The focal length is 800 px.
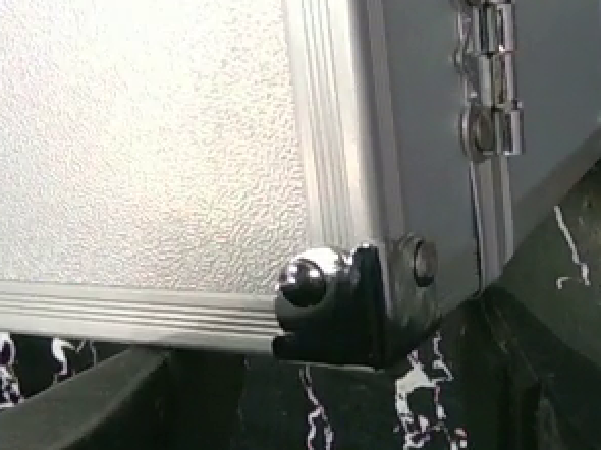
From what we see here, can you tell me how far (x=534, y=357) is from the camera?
10.1 centimetres

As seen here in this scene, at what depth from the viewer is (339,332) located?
9.2cm

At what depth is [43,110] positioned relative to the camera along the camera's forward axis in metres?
0.107

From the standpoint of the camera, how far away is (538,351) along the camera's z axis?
0.338ft

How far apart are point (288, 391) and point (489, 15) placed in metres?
0.220

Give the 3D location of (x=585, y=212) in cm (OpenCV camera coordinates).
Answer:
(8.6, -0.4, 23.3)

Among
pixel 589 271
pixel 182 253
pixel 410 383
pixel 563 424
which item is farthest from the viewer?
pixel 410 383

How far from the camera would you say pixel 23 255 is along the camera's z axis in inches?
4.43

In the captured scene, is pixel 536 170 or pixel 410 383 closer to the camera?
pixel 536 170

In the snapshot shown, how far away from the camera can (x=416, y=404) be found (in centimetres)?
28.2

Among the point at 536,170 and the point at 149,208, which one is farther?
the point at 536,170

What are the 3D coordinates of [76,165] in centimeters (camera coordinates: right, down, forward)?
(-2.8, -0.8, 10.5)

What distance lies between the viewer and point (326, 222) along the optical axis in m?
0.091

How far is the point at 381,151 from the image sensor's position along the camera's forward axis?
0.090 meters

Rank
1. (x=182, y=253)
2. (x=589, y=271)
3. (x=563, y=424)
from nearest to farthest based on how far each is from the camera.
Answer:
(x=563, y=424)
(x=182, y=253)
(x=589, y=271)

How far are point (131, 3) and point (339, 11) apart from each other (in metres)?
0.027

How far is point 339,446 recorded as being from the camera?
0.305 metres

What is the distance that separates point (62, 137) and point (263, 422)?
0.765 ft

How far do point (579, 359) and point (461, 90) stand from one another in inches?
1.57

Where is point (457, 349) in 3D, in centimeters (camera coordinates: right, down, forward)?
(5.3, 4.2, 26.8)

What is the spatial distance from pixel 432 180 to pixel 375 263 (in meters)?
0.018

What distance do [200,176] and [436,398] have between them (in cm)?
20.1
